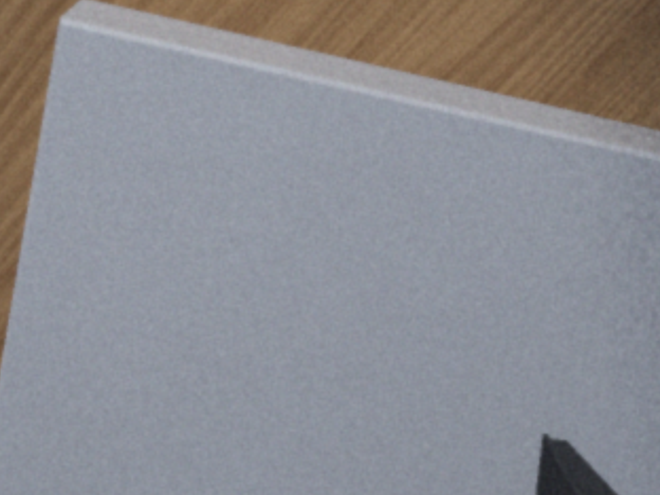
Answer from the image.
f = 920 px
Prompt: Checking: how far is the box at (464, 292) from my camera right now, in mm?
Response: 162 mm

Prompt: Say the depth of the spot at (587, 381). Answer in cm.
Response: 17.1 cm

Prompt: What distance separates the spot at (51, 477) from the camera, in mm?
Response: 169 mm

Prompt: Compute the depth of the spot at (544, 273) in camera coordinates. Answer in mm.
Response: 162 mm

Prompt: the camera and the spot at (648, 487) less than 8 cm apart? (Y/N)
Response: N

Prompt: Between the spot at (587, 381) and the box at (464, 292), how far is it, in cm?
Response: 2.9 cm

